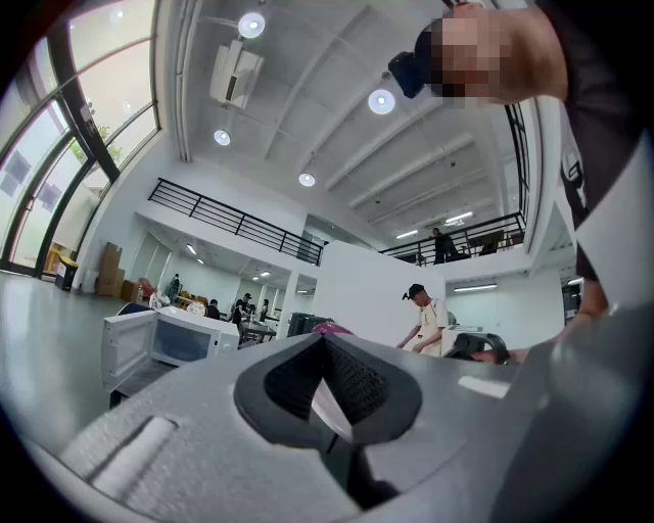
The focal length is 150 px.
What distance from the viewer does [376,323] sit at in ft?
9.294

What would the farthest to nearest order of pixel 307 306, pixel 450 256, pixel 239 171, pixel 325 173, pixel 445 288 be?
pixel 307 306 → pixel 325 173 → pixel 239 171 → pixel 450 256 → pixel 445 288

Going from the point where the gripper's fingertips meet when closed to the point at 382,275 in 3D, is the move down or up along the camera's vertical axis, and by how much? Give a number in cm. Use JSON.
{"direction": "down", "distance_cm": 26.5}

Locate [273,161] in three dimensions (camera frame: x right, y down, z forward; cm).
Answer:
(-193.3, -366.1, 500.7)

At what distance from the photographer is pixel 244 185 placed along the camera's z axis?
14.948ft

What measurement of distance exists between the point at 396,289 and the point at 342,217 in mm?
4437

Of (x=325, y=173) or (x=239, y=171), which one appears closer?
(x=239, y=171)

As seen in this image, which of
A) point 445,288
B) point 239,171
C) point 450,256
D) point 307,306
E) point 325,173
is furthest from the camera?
point 307,306

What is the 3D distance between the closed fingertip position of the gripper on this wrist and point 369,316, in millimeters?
3243

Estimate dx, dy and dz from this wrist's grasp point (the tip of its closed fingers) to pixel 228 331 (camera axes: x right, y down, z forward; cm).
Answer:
(-50.5, 31.2, 56.4)

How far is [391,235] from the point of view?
25.290 ft

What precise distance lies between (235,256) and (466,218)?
8.990 metres

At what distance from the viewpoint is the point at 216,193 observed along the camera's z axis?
158.57 inches

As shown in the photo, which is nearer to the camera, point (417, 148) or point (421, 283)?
point (421, 283)

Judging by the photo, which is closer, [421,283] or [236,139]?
[421,283]

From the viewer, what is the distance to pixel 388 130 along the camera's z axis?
134.70 inches

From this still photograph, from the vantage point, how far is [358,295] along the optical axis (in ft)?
11.289

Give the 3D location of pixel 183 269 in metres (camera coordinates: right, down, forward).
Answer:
(-6.259, 0.391, 5.389)

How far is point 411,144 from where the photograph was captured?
3.651 m

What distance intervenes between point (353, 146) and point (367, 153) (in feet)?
1.715

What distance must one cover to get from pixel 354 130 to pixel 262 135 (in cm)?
288.2

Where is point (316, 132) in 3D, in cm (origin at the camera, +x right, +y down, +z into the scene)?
(-27.8, -387.4, 387.1)

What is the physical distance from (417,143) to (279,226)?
16.850 ft

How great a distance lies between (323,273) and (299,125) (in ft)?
15.171

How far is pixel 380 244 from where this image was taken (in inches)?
294.52

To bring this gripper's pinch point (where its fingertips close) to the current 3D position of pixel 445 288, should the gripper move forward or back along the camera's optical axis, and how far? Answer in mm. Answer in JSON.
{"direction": "forward", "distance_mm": 2062}

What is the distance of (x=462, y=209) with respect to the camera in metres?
5.017
